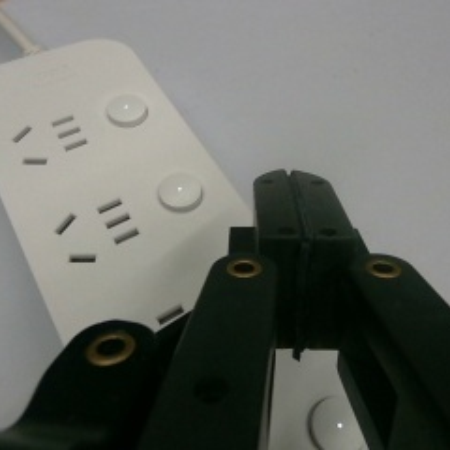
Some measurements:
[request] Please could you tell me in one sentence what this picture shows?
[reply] The picture shows a black gripper held over a white power strip that is resting on a pale grey surface.
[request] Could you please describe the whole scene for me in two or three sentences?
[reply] A white power strip with sockets and round buttons lies on a plain, pale grey surface, with its cord leading off at the upper left. In front of it, the black jaws and linkages of a gripper reach in from the bottom of the view, partly covering the strip. The jaws appear to be closed.
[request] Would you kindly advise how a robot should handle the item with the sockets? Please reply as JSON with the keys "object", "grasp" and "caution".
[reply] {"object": "white power strip", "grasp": "open the jaws and grip the casing firmly across its narrower sides", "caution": "avoid pressing the buttons, poking into the sockets or pulling on the cord"}
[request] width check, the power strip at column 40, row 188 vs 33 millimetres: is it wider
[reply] yep
